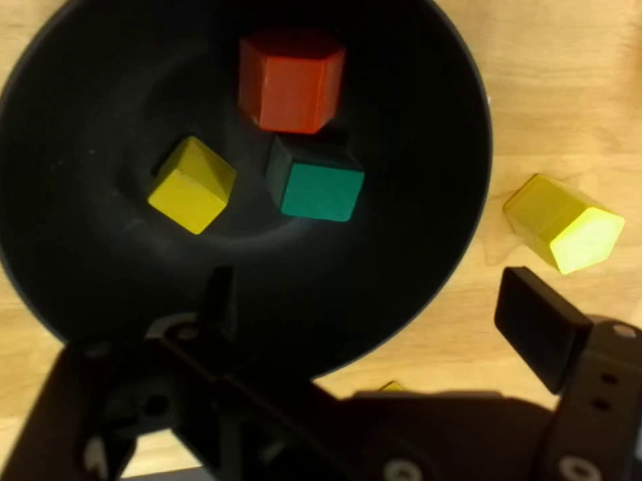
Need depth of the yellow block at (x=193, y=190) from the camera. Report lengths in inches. Approximately 7.8 inches.
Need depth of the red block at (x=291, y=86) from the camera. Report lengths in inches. Approximately 6.8 inches.
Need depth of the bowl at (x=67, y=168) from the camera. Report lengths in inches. Approximately 7.1 inches.
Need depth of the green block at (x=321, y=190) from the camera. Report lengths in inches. Approximately 7.9 inches.
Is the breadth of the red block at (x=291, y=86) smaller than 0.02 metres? No.
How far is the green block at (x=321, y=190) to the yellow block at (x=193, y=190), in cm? Best guess: 5.2 centimetres.
